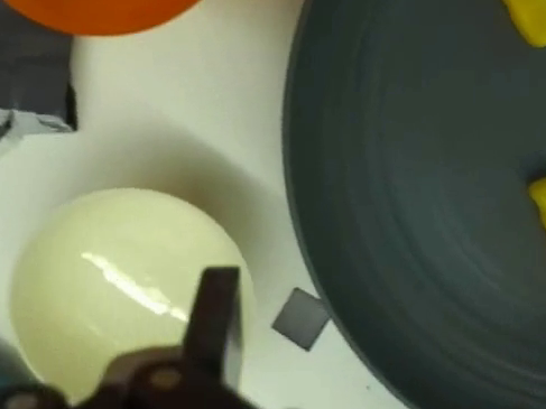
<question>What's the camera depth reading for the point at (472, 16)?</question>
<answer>about 278 mm</answer>
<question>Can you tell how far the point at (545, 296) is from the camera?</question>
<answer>about 306 mm</answer>
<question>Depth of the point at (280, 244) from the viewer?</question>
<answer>about 307 mm</answer>
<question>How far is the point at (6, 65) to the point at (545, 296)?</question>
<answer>about 212 mm</answer>
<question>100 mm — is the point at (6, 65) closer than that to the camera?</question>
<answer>no</answer>
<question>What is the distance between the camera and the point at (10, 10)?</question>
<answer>about 282 mm</answer>
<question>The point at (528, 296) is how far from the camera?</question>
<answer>about 306 mm</answer>
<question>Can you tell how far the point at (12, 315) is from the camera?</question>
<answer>about 283 mm</answer>
